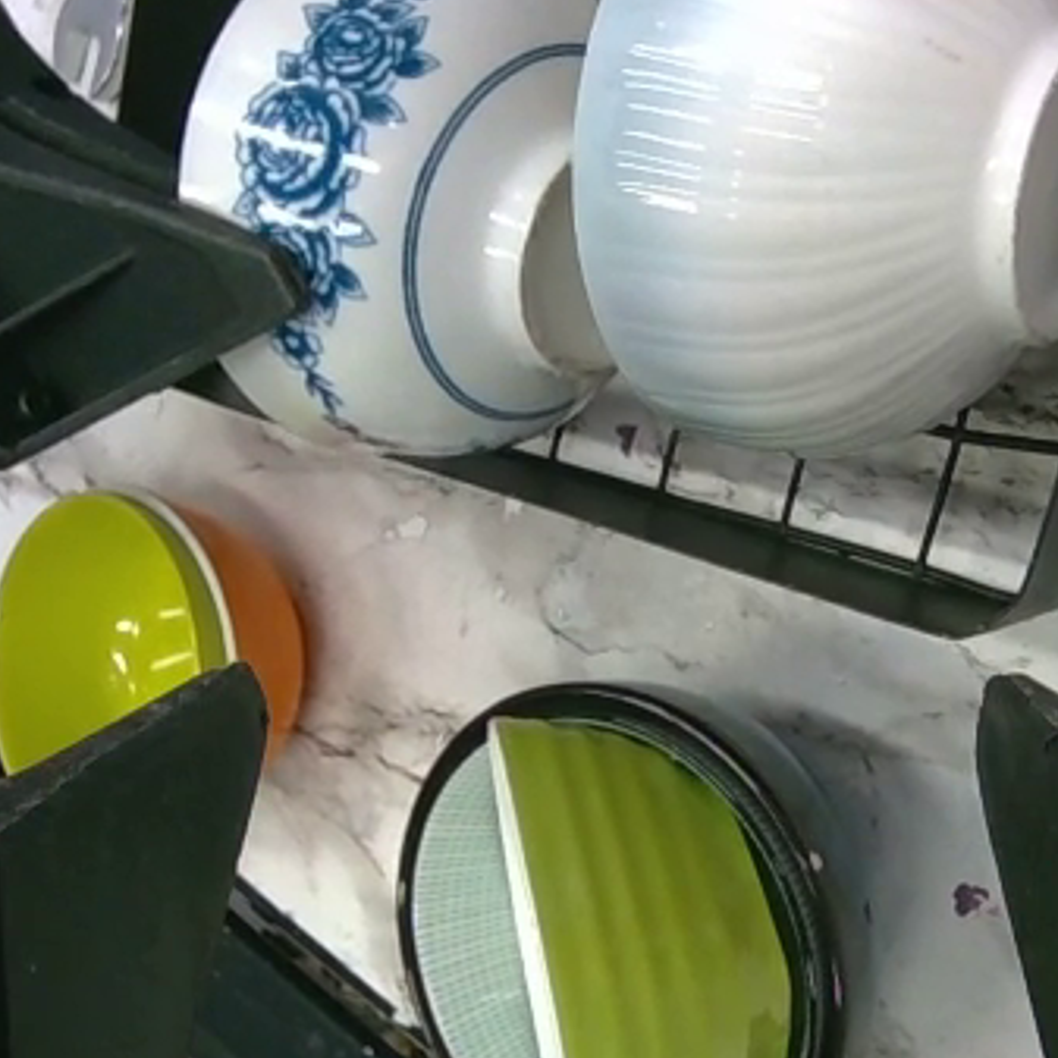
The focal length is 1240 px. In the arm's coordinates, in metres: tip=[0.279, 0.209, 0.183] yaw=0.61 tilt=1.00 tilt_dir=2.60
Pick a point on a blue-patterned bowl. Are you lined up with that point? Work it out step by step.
Blue-patterned bowl: pixel (381, 117)
Spot straight below the gripper: (1027, 626)
Gap right in the picture ≈ -0.069 m
Gap up in the picture ≈ 0.095 m
Picture right, in the arm's axes = (cos(yaw), sin(yaw)) = (cos(0.61), sin(0.61)) = (0.820, 0.573)
Picture up, in the arm's axes = (-sin(yaw), cos(yaw)) = (-0.573, 0.820)
Move = gap right · picture right + gap up · picture up = -0.069 · (0.820, 0.573) + 0.095 · (-0.573, 0.820) = (-0.111, 0.038) m
Target = tip + move = (0.279, 0.209) + (-0.111, 0.038) = (0.168, 0.247) m
Distance to move = √((-0.111)² + 0.038²) = 0.117 m
Lined up (within 0.02 m)? 0.117 ≥ 0.02, so no
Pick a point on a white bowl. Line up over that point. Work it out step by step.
White bowl: pixel (861, 124)
Spot straight below the gripper: (1027, 626)
Gap right in the picture ≈ 0.013 m (as if seen from straight overhead; perspective puts the point's pixel left of the landing spot)
Gap up in the picture ≈ 0.083 m
Picture right, in the arm's axes = (cos(yaw), sin(yaw)) = (cos(0.61), sin(0.61)) = (0.820, 0.573)
Picture up, in the arm's axes = (-sin(yaw), cos(yaw)) = (-0.573, 0.820)
Move = gap right · picture right + gap up · picture up = 0.013 · (0.820, 0.573) + 0.083 · (-0.573, 0.820) = (-0.037, 0.076) m
Target = tip + move = (0.279, 0.209) + (-0.037, 0.076) = (0.242, 0.285) m
Distance to move = √((-0.037)² + 0.076²) = 0.085 m
Lined up before moving (within 0.02 m)? 0.085 ≥ 0.02, so no
